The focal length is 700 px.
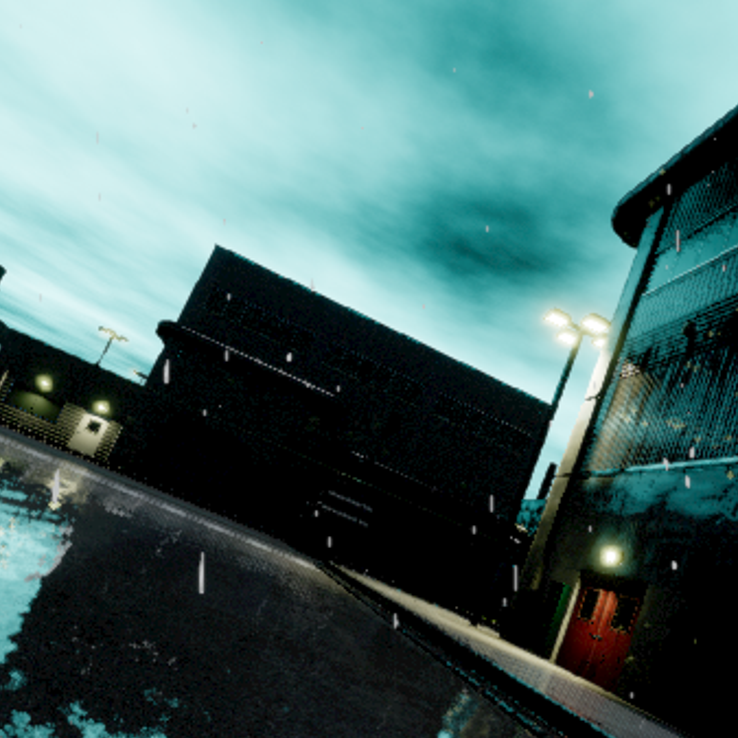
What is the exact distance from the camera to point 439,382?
46418 millimetres

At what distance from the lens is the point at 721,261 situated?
17.1 m

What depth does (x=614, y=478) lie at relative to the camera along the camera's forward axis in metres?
17.3

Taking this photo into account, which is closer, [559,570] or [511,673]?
[511,673]

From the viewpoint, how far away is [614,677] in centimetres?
1377

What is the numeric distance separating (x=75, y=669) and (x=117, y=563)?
3.48 meters

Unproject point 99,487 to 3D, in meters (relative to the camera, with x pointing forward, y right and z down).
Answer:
(17.34, -6.45, 2.96)

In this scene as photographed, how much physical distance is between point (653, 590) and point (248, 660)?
1170 cm

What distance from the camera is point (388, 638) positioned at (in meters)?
9.34

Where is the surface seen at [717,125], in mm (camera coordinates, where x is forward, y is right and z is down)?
(17483, 8845, -6043)

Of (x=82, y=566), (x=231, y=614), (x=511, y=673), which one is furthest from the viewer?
(x=511, y=673)

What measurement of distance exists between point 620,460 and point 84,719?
16.8 m

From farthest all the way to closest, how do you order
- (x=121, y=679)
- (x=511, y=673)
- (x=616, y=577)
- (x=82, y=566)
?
1. (x=616, y=577)
2. (x=511, y=673)
3. (x=82, y=566)
4. (x=121, y=679)

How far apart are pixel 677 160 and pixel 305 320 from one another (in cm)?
2967

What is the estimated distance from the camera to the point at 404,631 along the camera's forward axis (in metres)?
10.9

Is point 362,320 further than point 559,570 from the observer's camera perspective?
Yes

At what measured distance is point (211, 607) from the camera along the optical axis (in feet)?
19.3

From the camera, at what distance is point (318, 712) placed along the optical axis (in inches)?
148

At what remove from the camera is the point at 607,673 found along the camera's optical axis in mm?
14048

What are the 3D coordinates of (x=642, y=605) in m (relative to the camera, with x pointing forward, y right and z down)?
(13.78, 5.67, 4.91)

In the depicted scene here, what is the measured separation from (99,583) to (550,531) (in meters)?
16.0

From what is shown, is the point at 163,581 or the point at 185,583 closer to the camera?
the point at 163,581

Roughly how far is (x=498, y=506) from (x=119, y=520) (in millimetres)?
37937
